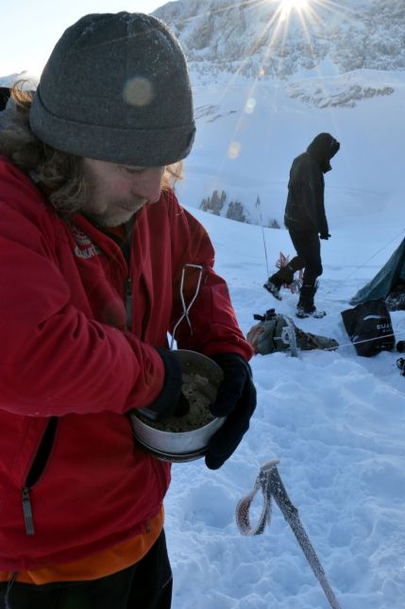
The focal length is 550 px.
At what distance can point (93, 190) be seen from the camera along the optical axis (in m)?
1.19

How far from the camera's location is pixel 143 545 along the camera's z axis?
1404 millimetres

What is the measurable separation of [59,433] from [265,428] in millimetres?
2991

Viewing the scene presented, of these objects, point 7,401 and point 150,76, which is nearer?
point 7,401

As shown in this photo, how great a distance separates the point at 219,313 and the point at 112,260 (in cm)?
46

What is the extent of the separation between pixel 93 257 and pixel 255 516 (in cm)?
219

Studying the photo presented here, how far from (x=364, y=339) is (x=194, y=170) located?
2976 cm

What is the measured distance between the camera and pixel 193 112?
4.27ft

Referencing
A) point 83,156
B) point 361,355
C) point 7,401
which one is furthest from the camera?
point 361,355

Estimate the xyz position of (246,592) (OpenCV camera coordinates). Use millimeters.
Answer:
(192, 1261, 2453)

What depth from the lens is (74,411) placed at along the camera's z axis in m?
1.04

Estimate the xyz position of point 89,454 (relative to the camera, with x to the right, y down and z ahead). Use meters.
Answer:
(-0.25, 0.33, 1.20)

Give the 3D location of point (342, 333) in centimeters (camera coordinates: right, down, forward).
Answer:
(171, 36, 691)

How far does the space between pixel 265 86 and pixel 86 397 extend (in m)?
58.3

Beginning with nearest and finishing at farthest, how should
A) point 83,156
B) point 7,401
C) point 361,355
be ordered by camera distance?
point 7,401 < point 83,156 < point 361,355

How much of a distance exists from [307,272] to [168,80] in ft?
21.1

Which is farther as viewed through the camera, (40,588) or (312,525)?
(312,525)

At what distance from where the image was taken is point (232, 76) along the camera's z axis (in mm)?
67314

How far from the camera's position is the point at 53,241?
1069 millimetres

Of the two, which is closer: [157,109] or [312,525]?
[157,109]

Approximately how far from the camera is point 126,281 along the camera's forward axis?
4.31ft

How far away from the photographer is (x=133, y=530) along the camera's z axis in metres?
1.35

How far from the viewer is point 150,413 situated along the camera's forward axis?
1212mm
